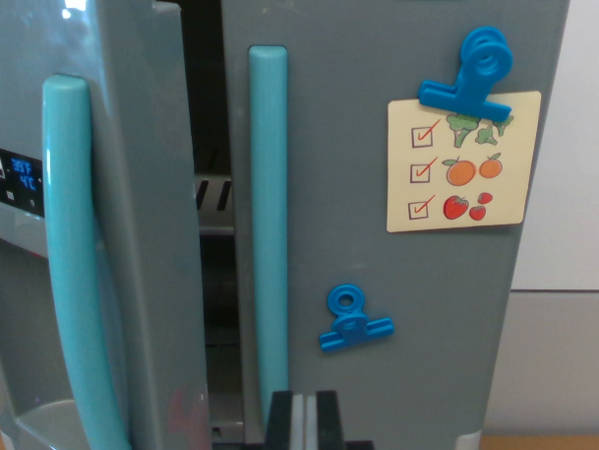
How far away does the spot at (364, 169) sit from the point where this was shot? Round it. 0.32 metres
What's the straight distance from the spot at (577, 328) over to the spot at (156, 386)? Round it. 0.55 metres
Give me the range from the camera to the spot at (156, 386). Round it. 0.29 metres
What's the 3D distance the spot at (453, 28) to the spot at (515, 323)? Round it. 0.47 metres
